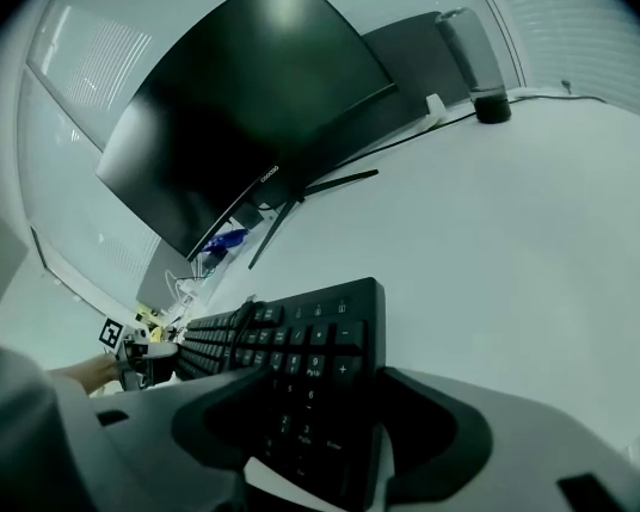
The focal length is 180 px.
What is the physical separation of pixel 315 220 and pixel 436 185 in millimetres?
212

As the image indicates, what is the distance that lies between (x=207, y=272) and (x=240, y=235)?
17.5cm

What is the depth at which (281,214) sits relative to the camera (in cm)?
42.9

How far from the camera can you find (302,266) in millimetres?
274

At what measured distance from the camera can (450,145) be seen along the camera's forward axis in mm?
245

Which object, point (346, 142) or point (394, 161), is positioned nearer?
point (394, 161)

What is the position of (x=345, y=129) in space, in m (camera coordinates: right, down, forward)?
(0.059, -0.302, 0.389)

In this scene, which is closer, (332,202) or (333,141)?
(332,202)

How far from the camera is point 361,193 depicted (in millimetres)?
308

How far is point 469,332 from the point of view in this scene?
10.0 centimetres

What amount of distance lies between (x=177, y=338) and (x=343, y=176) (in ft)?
2.30

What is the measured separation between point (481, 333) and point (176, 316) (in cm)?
100.5

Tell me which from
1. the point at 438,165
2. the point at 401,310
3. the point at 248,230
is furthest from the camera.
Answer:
the point at 248,230

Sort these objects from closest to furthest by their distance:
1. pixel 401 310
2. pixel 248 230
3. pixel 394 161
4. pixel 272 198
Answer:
pixel 401 310
pixel 394 161
pixel 272 198
pixel 248 230

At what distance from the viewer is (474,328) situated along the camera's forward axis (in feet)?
0.33

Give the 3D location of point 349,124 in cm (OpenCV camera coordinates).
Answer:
(6.7, -31.0, 38.0)

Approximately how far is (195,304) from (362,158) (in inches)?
26.86

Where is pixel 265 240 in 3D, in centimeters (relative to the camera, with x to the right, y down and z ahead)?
(-12.6, -3.7, 41.1)

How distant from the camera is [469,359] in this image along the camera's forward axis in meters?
0.09

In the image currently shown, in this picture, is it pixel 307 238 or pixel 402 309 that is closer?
pixel 402 309

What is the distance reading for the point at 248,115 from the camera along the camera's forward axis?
285 millimetres

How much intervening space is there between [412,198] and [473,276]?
0.14 m

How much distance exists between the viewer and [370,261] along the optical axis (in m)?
0.20
